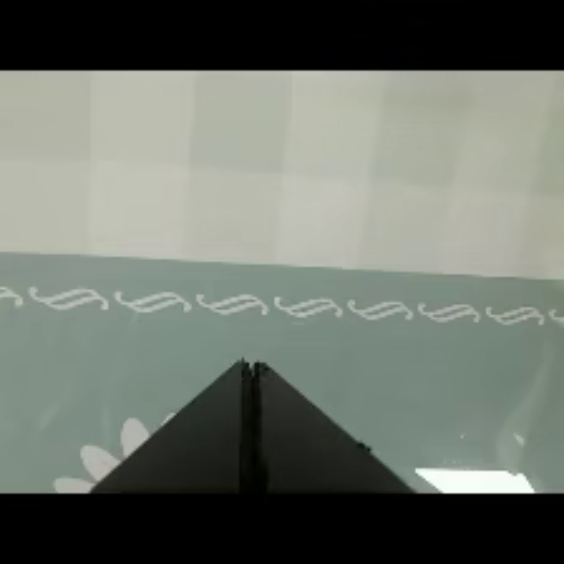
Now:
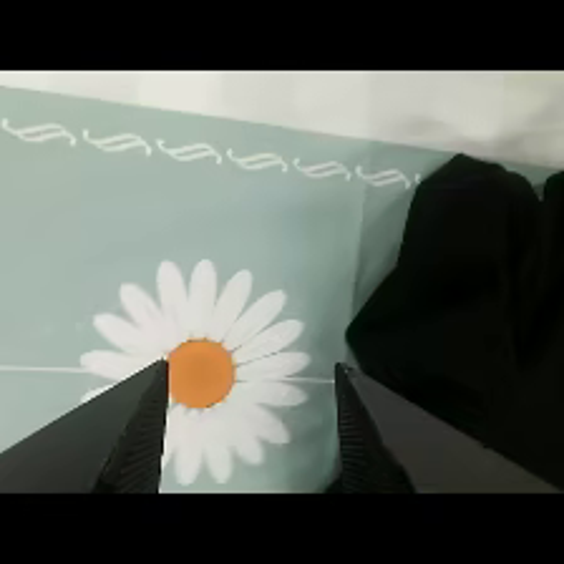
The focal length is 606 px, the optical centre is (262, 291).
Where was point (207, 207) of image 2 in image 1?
[173, 359]
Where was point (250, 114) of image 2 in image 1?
[218, 255]
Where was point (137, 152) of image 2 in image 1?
[90, 308]
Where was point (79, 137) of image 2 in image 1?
[23, 298]
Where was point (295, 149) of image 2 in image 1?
[272, 289]
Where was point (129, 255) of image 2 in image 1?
[89, 414]
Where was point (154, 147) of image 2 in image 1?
[109, 301]
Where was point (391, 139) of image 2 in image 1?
[386, 267]
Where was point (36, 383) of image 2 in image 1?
out of view
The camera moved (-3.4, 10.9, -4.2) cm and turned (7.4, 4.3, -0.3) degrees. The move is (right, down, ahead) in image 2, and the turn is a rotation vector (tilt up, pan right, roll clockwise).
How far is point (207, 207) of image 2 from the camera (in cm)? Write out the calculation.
In image 1: (173, 359)
Lens distortion: small
Without the rotation = (173, 359) rotated by (-7.4, -4.3, 0.3) degrees = (123, 441)
Shift in y = 441 − 207 = 234 px
Pixels from centre = 441 − 291 = 150 px
Depth = (focal length × move down − pixels from centre × move ahead) ÷ shift = (606 × 10.9 − 150 × (-4.2)) ÷ 234 = (6605.4 − (-630)) ÷ 234 = 7235.4 ÷ 234 = 30.9 cm
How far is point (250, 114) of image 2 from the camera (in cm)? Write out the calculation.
In image 1: (218, 255)
Lens distortion: small
Without the rotation = (218, 255) rotated by (-7.4, -4.3, 0.3) degrees = (172, 333)
Shift in y = 333 − 114 = 219 px
Pixels from centre = 333 − 291 = 42 px
Depth = (focal length × move down − pixels from centre × move ahead) ÷ shift = (606 × 10.9 − 42 × (-4.2)) ÷ 219 = (6605.4 − (-176.4)) ÷ 219 = 6781.8 ÷ 219 = 31.0 cm
